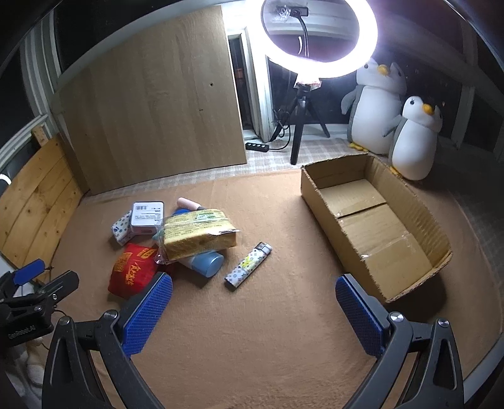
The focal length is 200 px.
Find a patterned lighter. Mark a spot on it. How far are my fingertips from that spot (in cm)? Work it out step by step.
Where the fingertips would meet: at (254, 272), depth ≈ 12.9 cm
Patterned lighter: at (261, 250), depth ≈ 29.1 cm
Forward = object depth - fingertip depth = 29.1 - 12.9 = 16.2 cm
Right of the fingertips ≈ 1.2 cm
Down from the fingertips ≈ 1.2 cm
Straight-line distance = √(forward² + right² + down²) = √(16.2² + 1.2² + 1.2²) = 16.3 cm
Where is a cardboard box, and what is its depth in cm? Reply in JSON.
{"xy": [384, 235], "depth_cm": 27.7}
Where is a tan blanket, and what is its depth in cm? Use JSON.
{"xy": [275, 343], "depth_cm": 20.8}
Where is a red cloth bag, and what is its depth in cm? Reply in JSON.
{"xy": [135, 267], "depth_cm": 25.5}
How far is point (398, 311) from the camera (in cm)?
19.6
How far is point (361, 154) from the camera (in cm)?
33.2
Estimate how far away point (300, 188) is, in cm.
38.2
